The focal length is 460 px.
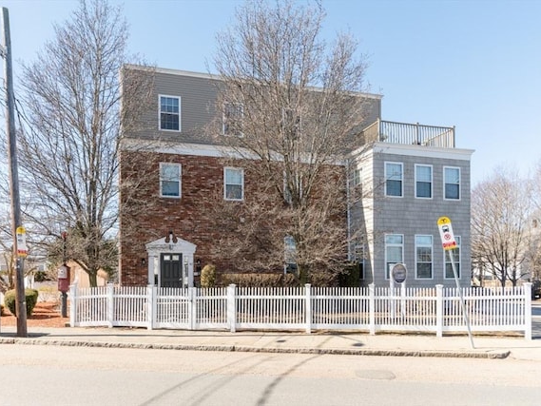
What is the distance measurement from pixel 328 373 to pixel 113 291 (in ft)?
23.8

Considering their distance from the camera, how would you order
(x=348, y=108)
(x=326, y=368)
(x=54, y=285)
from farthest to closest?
(x=54, y=285) > (x=348, y=108) > (x=326, y=368)

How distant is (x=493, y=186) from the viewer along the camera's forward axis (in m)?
34.9

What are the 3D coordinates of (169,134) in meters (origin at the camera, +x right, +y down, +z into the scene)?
(-4.34, -2.95, 19.61)

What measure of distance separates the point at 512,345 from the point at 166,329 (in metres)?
8.89

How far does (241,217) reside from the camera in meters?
15.3

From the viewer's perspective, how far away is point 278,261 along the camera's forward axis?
1426 centimetres

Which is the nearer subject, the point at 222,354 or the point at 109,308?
the point at 222,354

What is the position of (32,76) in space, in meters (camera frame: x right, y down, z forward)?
(-8.00, -4.26, 15.33)

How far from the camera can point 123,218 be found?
52.7 feet

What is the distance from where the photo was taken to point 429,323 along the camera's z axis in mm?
12287

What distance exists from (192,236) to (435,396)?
45.4 ft

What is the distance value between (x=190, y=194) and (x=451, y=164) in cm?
1173

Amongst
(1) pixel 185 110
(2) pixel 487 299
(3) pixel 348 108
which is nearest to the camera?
(2) pixel 487 299

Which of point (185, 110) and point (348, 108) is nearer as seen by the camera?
point (348, 108)

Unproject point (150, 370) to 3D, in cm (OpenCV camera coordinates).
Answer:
(-217, 304, 827)

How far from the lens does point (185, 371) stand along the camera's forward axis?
324 inches

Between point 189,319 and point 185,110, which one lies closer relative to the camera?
point 189,319

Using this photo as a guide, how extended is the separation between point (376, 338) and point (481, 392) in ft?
15.7

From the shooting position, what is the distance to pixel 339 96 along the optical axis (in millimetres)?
14468

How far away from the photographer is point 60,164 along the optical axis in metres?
15.2

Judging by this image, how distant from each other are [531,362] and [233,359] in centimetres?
621

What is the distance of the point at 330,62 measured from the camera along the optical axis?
47.7 ft
